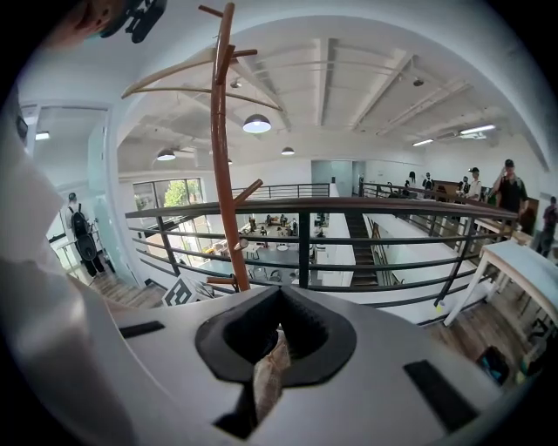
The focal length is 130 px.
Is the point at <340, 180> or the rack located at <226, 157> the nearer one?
rack located at <226, 157>
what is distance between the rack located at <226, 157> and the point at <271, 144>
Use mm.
6589
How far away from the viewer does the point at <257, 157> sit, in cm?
612.5
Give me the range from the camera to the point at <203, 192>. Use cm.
611.6
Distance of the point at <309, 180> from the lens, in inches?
247.3
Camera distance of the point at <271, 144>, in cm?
577.5
